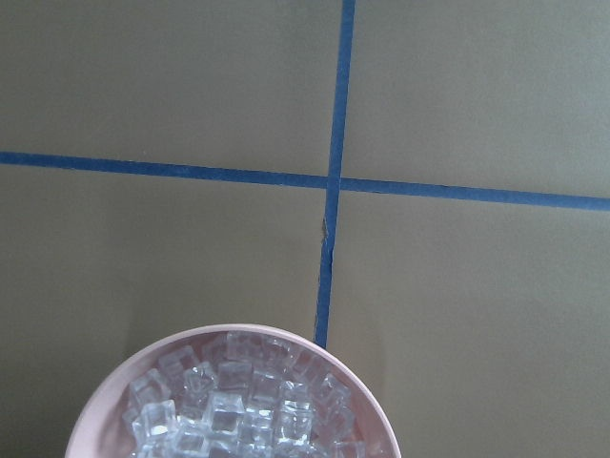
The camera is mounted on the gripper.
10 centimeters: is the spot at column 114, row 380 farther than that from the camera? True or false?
True

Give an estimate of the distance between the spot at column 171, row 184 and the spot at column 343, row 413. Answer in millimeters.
The actual distance between the spot at column 171, row 184 and the spot at column 343, row 413 is close to 218 millimeters.

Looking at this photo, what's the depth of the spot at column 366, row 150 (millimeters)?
In this image, the depth of the spot at column 366, row 150 is roughly 354 millimeters.

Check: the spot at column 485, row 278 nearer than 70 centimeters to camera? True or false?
True

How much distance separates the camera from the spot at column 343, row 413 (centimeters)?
The range from the camera to the spot at column 343, row 413 is 31.1 centimeters.

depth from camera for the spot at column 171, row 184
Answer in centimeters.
Along the camera's viewing axis, the spot at column 171, row 184 is 35.4 centimeters out.

